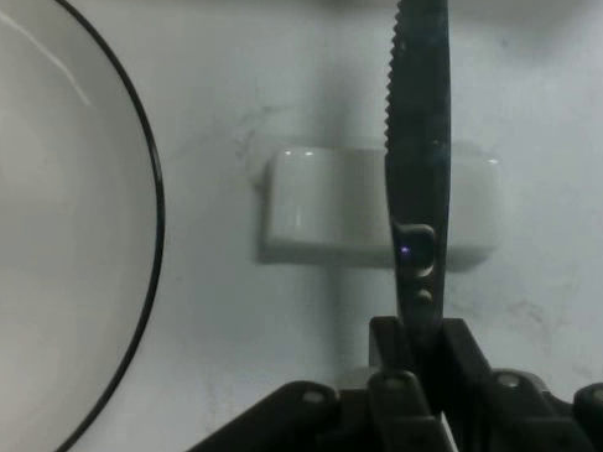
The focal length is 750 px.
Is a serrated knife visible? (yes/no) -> Yes
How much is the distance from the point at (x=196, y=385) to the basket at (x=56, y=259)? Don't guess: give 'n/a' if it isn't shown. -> n/a
